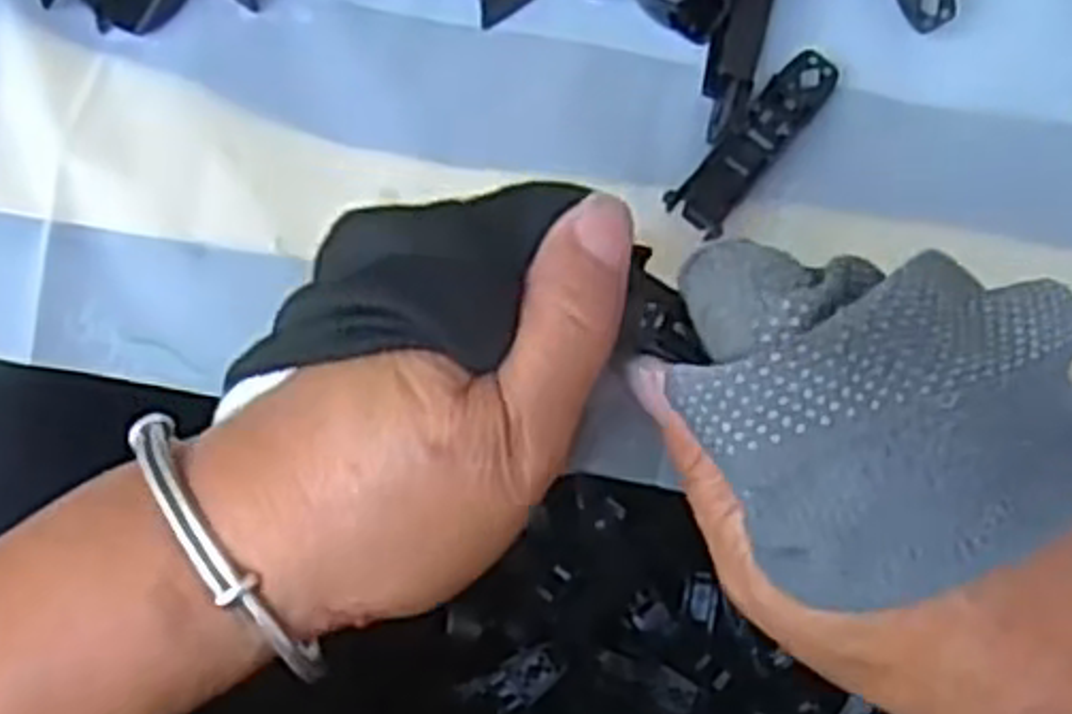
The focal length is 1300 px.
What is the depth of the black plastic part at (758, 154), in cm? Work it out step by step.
Endpoints: (828, 61), (686, 222)
Actual size ~ 6.0 cm
Size in pixels = sqrt((828 - 686)**2 + (222 - 61)**2) = 215 px
Distance = focal length * actual size / size in pixels = 1300 * 6.0 / 215 = 36.3 cm
